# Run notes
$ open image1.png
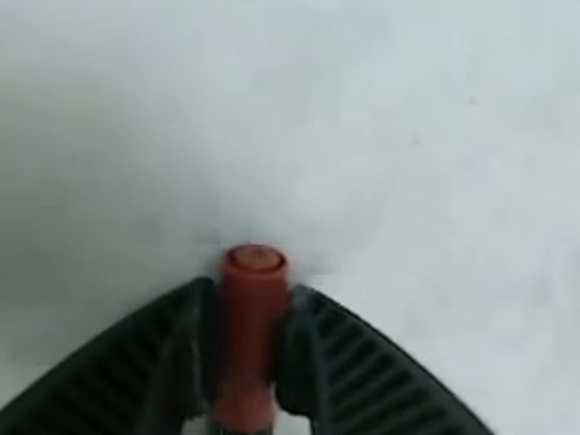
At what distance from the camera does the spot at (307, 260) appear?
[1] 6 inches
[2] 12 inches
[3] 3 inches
1
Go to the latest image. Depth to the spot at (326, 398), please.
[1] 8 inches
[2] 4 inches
2
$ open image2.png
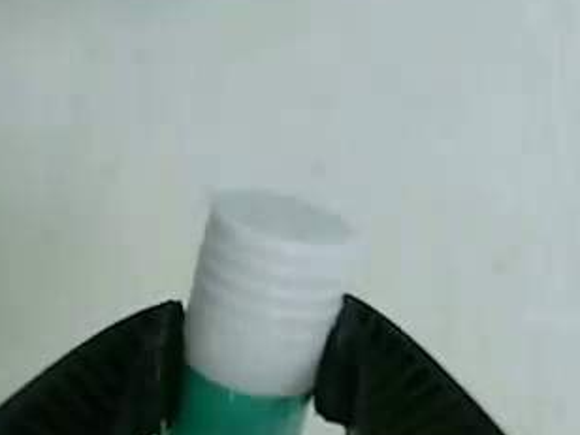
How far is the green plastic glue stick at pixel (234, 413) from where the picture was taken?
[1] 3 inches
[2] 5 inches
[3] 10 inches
2
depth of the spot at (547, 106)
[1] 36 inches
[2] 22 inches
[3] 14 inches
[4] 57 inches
3
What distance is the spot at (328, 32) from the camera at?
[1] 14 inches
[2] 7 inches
1
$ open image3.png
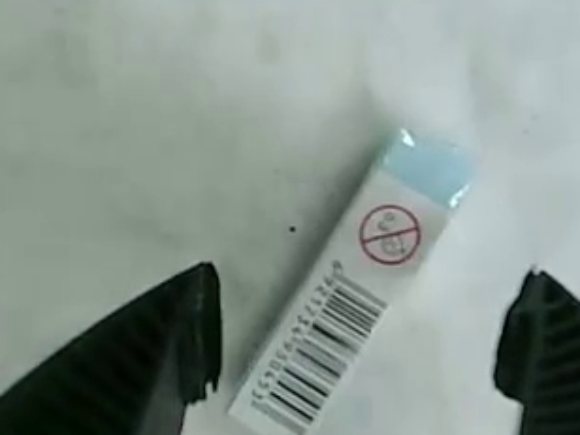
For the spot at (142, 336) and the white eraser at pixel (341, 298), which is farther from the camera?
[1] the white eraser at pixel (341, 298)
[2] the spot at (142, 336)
1
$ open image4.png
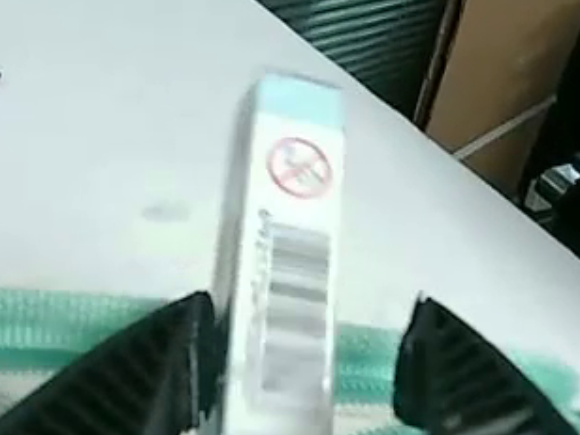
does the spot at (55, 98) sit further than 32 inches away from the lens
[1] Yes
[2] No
2
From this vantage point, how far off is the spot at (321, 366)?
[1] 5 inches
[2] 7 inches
1
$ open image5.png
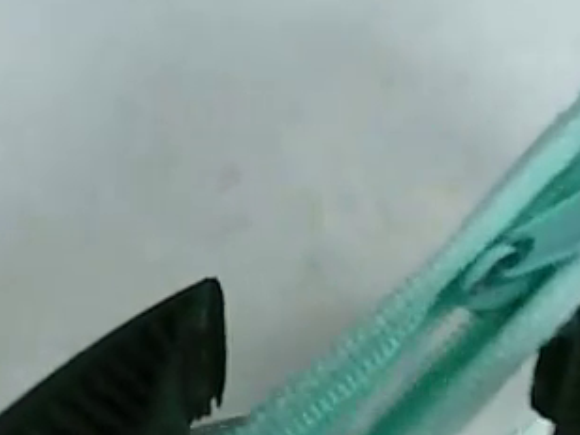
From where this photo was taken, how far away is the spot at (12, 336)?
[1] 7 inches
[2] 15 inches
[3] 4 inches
2
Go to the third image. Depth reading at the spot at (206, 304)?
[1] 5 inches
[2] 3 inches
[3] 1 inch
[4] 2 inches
1
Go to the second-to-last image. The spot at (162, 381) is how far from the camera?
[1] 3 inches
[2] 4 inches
2
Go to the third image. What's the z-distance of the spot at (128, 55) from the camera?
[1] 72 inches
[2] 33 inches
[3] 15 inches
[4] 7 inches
4
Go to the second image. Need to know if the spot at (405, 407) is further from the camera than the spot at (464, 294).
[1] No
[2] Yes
1
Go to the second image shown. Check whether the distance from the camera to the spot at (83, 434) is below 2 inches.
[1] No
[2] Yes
1
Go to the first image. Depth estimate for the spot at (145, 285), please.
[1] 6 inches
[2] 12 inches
1
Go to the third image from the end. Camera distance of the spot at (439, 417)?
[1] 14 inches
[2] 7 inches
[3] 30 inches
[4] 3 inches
2
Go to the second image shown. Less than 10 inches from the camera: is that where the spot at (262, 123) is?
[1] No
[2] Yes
1
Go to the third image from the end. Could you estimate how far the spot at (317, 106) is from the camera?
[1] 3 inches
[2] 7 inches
2
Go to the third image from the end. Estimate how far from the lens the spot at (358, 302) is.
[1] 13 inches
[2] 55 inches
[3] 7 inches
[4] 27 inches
3
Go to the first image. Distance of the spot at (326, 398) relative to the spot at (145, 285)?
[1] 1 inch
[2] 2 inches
2
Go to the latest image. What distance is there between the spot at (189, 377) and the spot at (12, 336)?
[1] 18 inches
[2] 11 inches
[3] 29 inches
2
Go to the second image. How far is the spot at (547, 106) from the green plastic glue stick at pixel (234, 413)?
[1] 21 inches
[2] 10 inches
2
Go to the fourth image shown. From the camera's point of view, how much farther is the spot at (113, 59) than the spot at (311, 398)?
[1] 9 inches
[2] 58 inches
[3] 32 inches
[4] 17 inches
4
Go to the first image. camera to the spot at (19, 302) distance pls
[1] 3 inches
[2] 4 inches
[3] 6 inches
3
